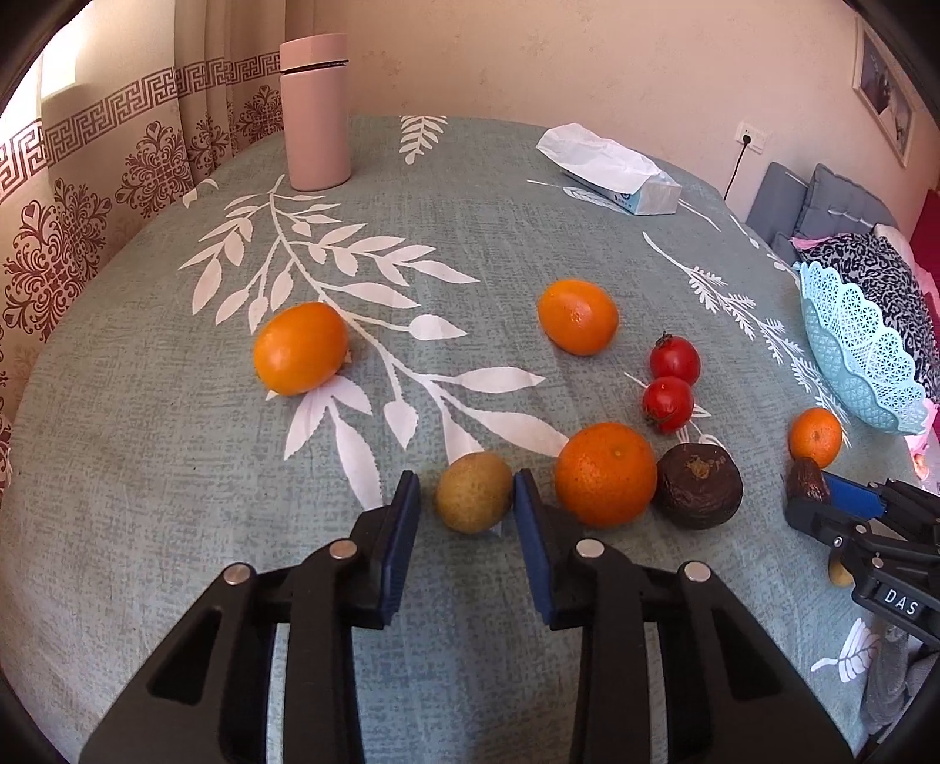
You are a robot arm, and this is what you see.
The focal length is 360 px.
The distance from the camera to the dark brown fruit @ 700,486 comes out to 4.6 inches.
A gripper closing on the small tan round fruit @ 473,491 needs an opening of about 1.1 inches.
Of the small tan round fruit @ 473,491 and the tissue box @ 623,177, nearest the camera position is the small tan round fruit.
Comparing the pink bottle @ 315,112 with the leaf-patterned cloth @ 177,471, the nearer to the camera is the leaf-patterned cloth.
